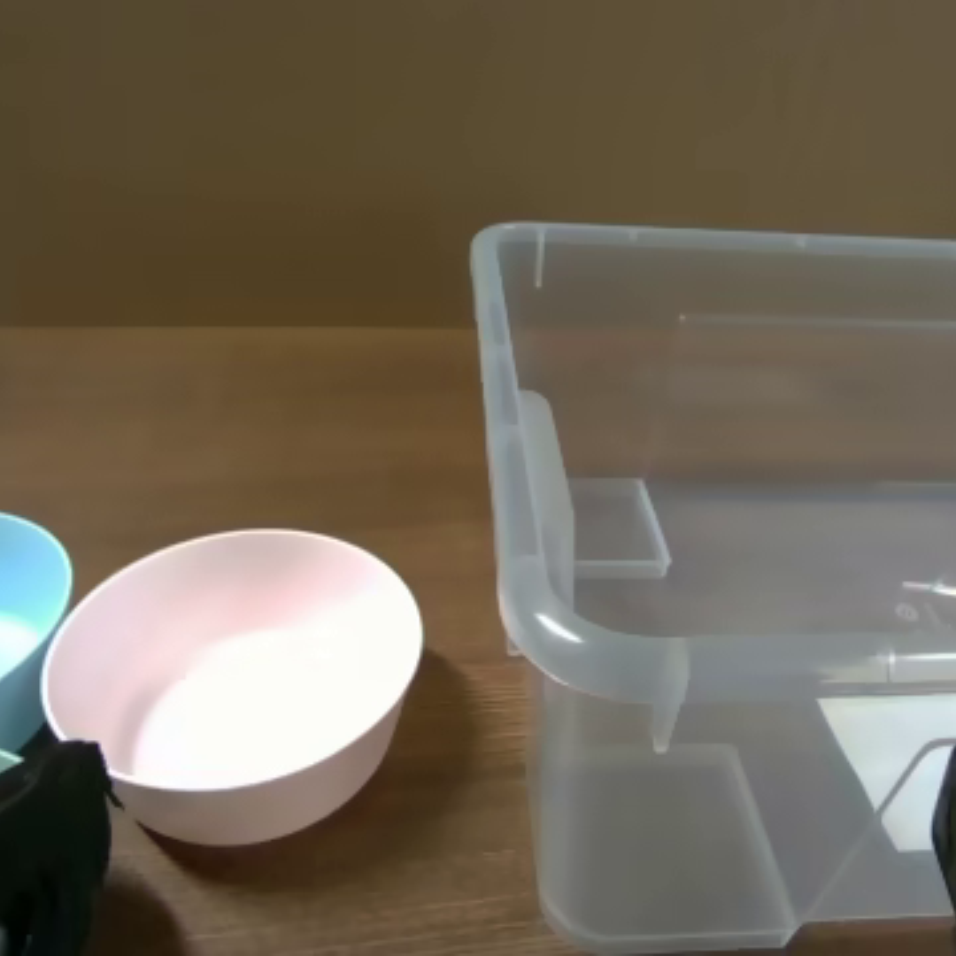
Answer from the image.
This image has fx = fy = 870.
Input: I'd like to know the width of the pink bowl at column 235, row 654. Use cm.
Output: approximately 11.4 cm
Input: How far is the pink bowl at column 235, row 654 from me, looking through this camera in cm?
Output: approximately 33.0 cm
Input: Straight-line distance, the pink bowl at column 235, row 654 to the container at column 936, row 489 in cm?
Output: approximately 36.3 cm
